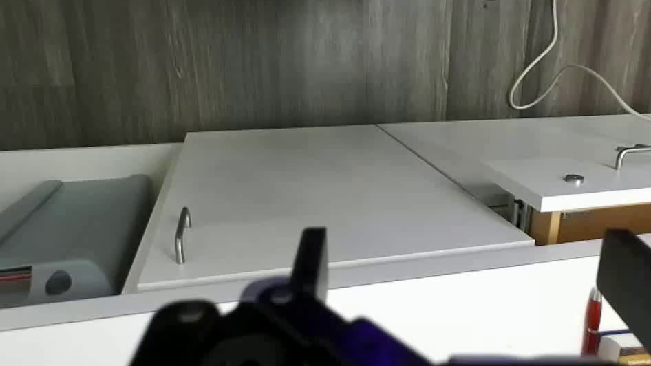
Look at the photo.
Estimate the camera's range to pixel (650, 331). It's roughly 12.5 cm from the lens.
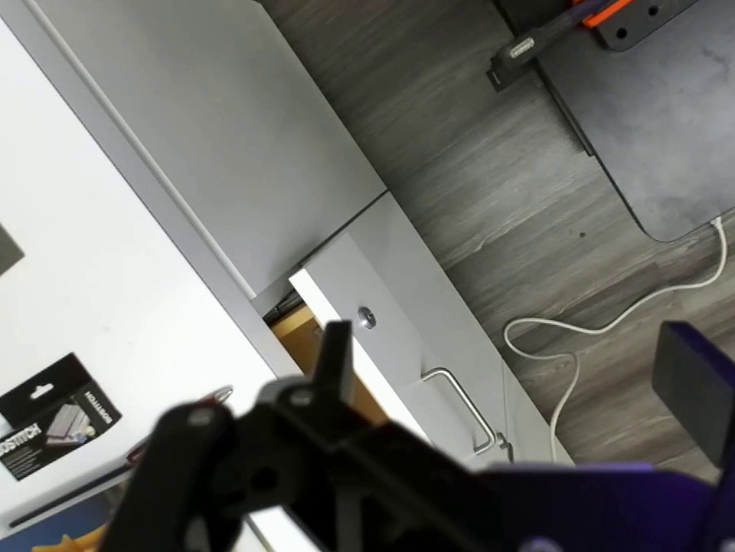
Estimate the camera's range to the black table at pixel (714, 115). It's roughly 41.8 cm from the lens.
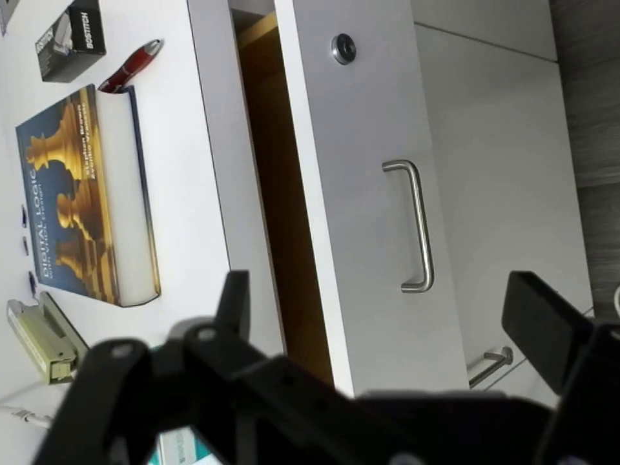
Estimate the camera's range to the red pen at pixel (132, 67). It's roughly 39.4 cm from the lens.
